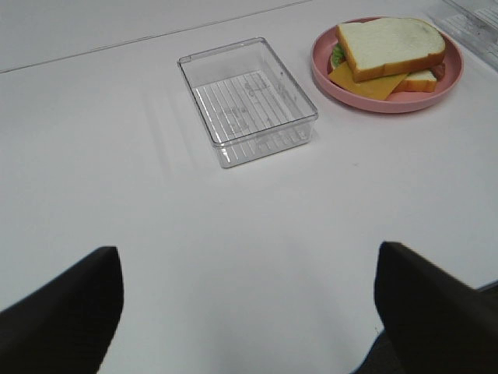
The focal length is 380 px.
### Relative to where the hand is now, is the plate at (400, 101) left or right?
Right

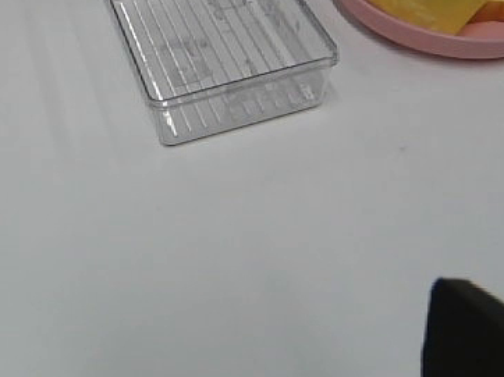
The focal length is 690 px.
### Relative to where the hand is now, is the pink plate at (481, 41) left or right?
Right

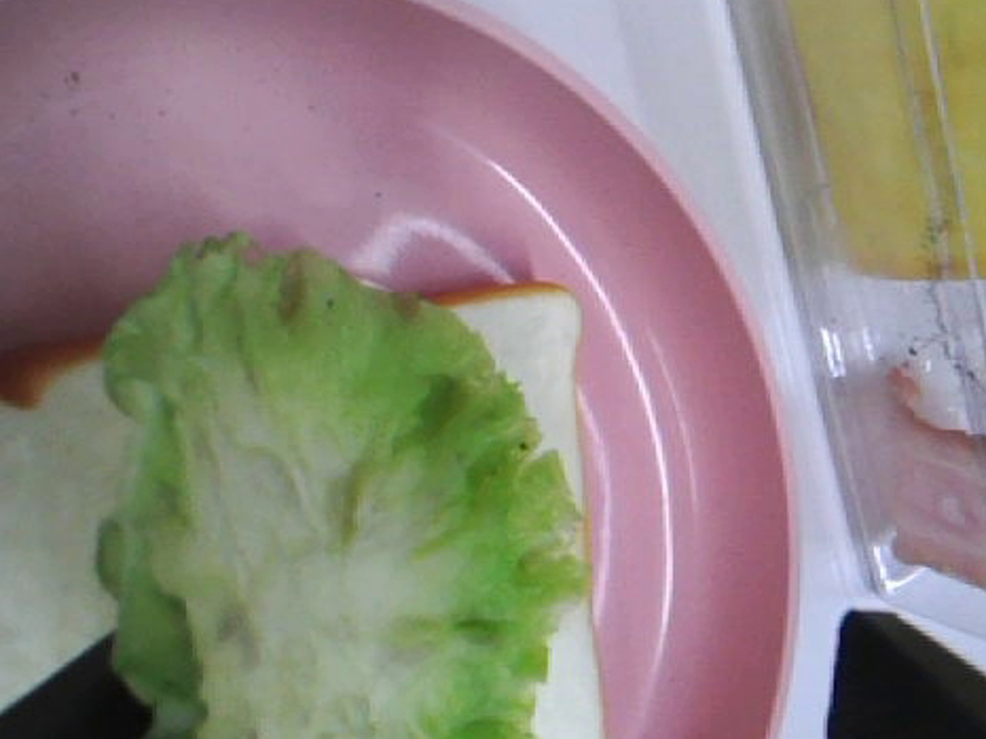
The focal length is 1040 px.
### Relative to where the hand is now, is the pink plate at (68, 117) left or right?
Left

